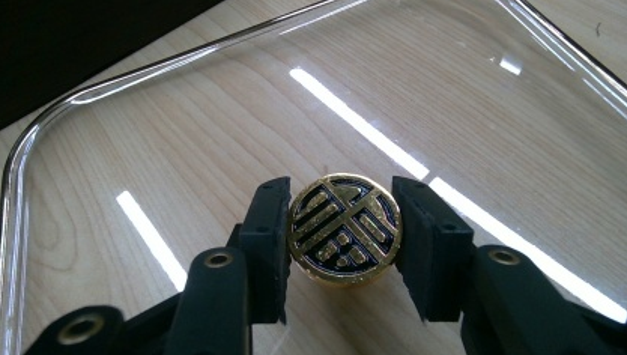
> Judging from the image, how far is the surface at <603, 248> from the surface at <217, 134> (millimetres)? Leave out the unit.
162
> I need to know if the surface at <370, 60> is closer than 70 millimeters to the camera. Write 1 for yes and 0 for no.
0
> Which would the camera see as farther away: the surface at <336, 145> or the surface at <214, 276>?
surface at <336, 145>
